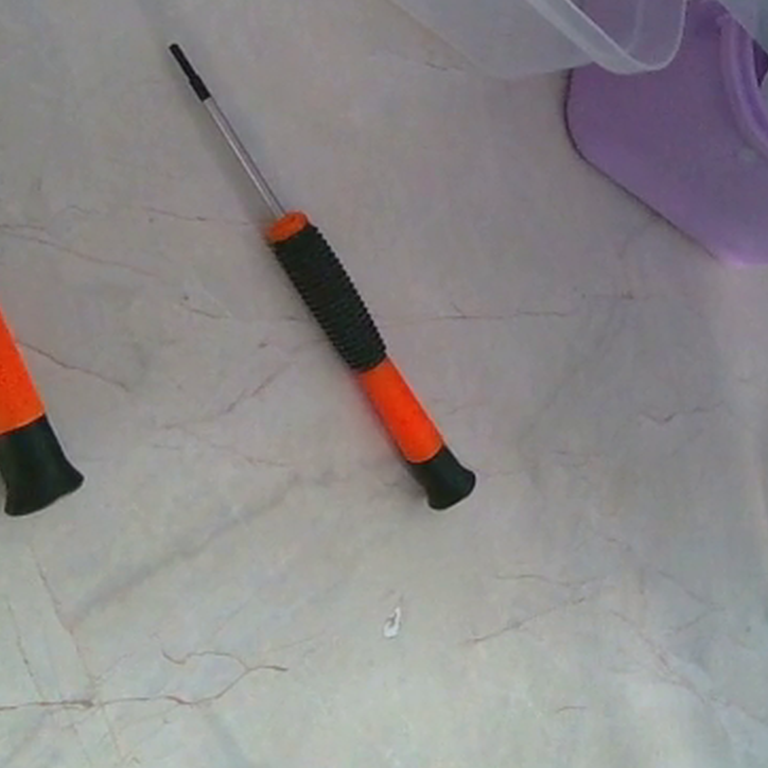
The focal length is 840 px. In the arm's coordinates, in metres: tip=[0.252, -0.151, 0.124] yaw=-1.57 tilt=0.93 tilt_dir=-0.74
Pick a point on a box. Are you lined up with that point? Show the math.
Box: pixel (707, 160)
Going straight down, the gripper lands at: (34, 513)
Error right in the image ≈ 0.204 m
Error up in the image ≈ 0.103 m
Image right, in the arm's axes = (cos(yaw), sin(yaw)) = (cos(-1.57), sin(-1.57)) = (0.001, -1.000)
Image up, in the arm's axes = (-sin(yaw), cos(yaw)) = (1.000, 0.001)
Move = error right * image right + error up * image up = 0.204 * (0.001, -1.000) + 0.103 * (1.000, 0.001) = (0.103, -0.204) m
New position = tip + move = (0.252, -0.151) + (0.103, -0.204) = (0.355, -0.355) m
Distance to move = sqrt(0.103^2 + (-0.204)^2) = 0.229 m
Lined up (within 0.02 m)? 0.229 >= 0.02, so no
